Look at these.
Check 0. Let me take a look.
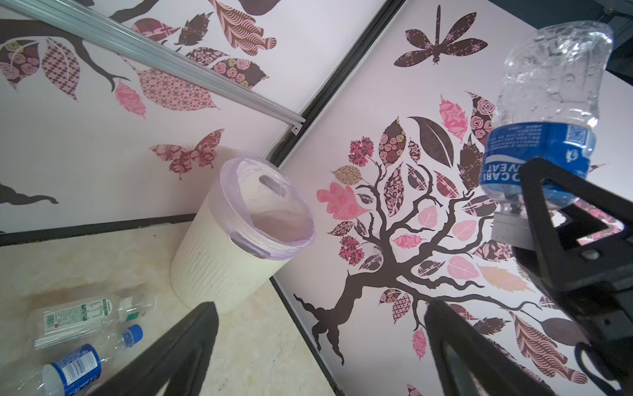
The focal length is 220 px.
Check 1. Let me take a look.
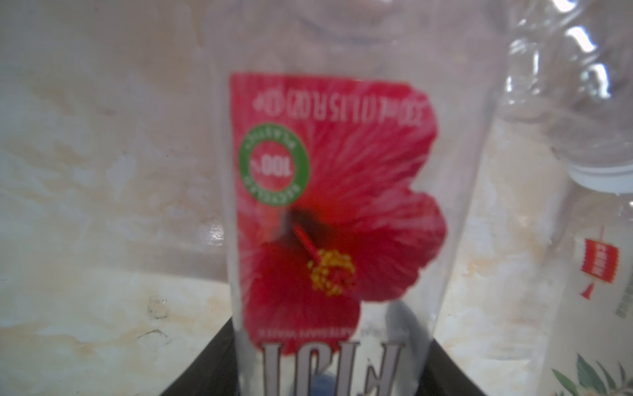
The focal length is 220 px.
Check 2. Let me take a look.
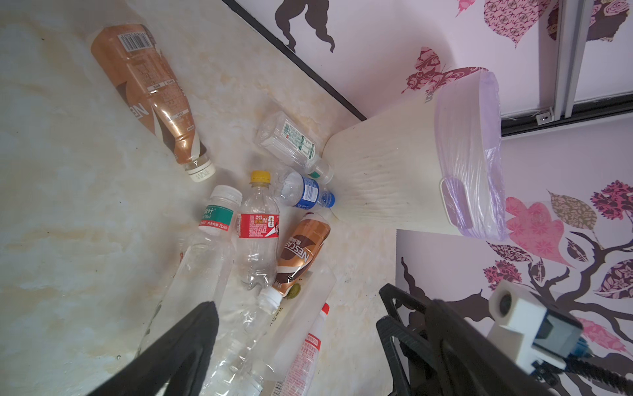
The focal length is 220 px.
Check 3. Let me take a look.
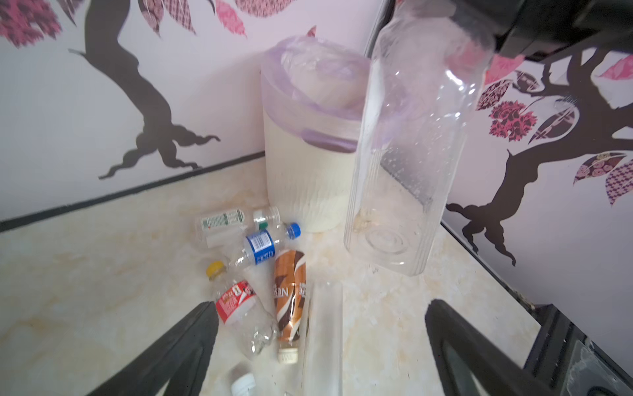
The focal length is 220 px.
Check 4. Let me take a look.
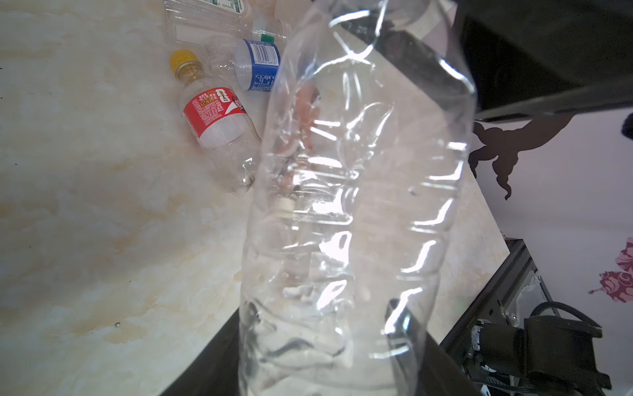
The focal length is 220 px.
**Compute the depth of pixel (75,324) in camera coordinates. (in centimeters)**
About 17.9 centimetres.

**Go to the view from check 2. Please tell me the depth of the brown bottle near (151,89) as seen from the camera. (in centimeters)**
About 23.0 centimetres.

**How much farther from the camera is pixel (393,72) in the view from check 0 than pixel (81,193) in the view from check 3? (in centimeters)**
16.7 centimetres.

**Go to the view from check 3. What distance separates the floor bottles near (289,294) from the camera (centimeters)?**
About 37.4 centimetres.

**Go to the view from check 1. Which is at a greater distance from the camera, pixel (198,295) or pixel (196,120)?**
Pixel (198,295).

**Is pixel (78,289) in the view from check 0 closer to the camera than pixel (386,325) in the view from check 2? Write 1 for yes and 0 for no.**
0

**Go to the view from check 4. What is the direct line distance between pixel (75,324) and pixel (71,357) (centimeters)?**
About 2.2 centimetres.

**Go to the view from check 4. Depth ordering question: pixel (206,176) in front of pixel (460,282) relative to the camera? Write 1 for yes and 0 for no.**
1

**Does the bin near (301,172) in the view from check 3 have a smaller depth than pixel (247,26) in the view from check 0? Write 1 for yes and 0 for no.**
1

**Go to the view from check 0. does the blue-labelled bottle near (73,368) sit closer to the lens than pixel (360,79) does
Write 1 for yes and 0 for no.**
1

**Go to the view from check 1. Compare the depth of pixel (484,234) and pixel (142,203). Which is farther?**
Pixel (484,234).

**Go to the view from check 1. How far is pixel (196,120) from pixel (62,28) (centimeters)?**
About 4.4 centimetres.

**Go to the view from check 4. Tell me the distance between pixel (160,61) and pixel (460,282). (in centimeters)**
About 56.7 centimetres.

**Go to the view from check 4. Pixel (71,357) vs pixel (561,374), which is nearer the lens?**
Pixel (71,357).

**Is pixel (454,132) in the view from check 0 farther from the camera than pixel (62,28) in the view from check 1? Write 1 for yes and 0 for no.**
1

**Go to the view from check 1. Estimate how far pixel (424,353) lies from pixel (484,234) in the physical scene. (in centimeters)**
About 8.0 centimetres.

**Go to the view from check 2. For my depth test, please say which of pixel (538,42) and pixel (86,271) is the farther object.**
Pixel (538,42).

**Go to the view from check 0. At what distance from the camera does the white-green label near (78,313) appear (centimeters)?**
About 35.9 centimetres.

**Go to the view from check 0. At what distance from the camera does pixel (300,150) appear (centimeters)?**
About 78.2 centimetres.

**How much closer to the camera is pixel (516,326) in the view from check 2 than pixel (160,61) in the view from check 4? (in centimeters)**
8.6 centimetres.

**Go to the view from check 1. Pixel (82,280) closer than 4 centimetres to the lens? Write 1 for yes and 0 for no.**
0

